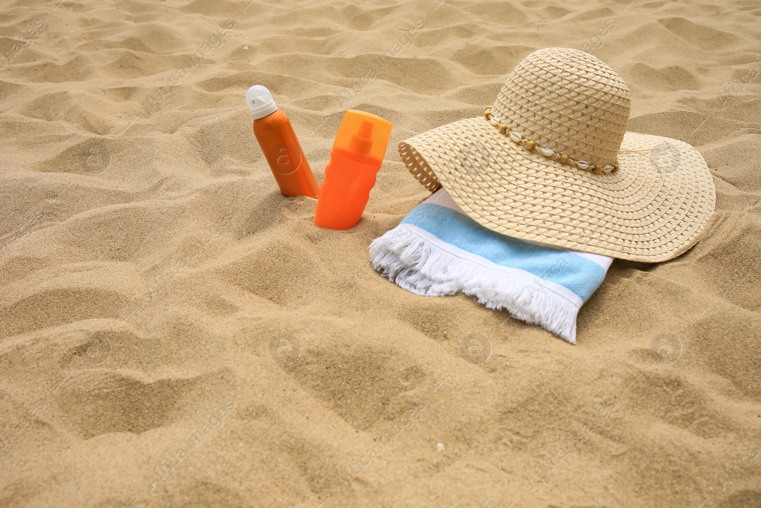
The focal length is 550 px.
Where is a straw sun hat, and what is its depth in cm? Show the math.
Position in the image: (568, 164)
Endpoints: (401, 142), (711, 205)
Size in pixels = √((711 - 401)² + (205 - 142)²) = 316 px
True size ≈ 41.5 cm
Distance from the camera = focal length · true size / size in pixels = 550 · 41.5 / 316 = 72.2 cm
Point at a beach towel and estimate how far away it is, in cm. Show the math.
Position in the image: (486, 266)
Endpoints: (376, 238), (589, 295)
Size in pixels = √((589 - 376)² + (295 - 238)²) = 220 px
True size ≈ 27.2 cm
Distance from the camera = focal length · true size / size in pixels = 550 · 27.2 / 220 = 68.0 cm
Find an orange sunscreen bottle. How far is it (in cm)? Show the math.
Position in the image: (352, 169)
Endpoints: (331, 228), (371, 114)
Size in pixels = √((371 - 331)² + (228 - 114)²) = 121 px
True size ≈ 15.7 cm
Distance from the camera = focal length · true size / size in pixels = 550 · 15.7 / 121 = 71.4 cm
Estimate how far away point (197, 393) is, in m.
0.55
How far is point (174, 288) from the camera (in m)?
0.67
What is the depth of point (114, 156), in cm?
96.3
